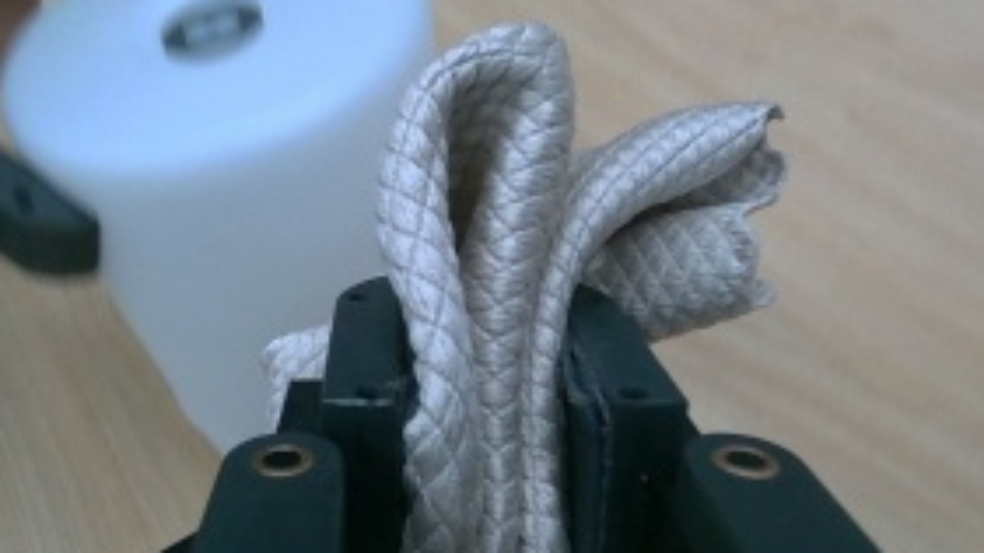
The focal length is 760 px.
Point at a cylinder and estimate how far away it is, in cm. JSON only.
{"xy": [201, 134], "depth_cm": 12.0}
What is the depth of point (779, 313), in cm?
22.3
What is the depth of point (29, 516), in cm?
21.5
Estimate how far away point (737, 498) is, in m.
0.063
